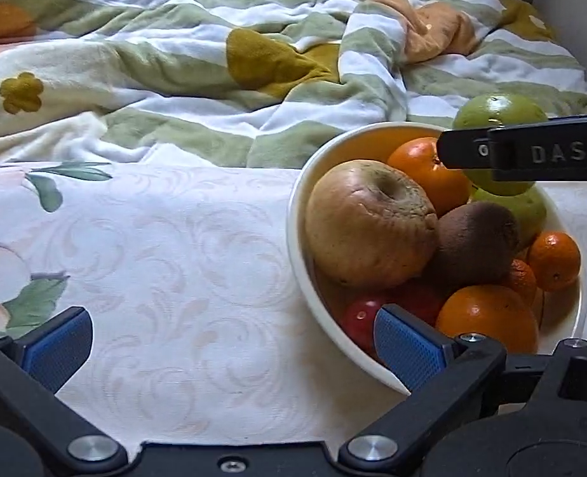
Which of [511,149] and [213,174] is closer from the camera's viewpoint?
[511,149]

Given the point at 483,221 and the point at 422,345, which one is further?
the point at 483,221

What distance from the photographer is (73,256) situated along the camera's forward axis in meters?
0.256

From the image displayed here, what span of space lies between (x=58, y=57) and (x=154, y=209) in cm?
43.3

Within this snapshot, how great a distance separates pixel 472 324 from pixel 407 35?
666 millimetres

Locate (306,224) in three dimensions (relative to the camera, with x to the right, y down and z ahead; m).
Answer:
(0.007, -0.007, 0.248)

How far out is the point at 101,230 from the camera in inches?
10.58

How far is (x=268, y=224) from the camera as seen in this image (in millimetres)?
291

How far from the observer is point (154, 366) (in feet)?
0.748

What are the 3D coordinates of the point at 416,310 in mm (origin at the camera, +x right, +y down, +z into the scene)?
(64, 38, 239)

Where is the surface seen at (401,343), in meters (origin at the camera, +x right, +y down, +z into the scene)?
(0.030, 0.029, 0.127)

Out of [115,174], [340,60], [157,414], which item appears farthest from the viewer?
[340,60]

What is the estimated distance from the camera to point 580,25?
38.25 inches

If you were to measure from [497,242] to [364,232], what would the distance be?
7.7 cm

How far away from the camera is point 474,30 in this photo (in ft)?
2.693

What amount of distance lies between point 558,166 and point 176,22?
25.48 inches

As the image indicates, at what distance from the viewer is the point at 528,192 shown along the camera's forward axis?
0.268m

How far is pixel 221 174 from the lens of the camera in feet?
1.048

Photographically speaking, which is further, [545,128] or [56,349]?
[545,128]

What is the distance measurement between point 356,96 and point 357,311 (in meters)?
0.396

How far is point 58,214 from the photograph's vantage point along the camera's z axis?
0.885ft

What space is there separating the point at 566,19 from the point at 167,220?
4.072 ft

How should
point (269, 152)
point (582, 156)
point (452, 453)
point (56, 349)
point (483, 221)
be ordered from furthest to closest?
point (269, 152), point (483, 221), point (582, 156), point (56, 349), point (452, 453)
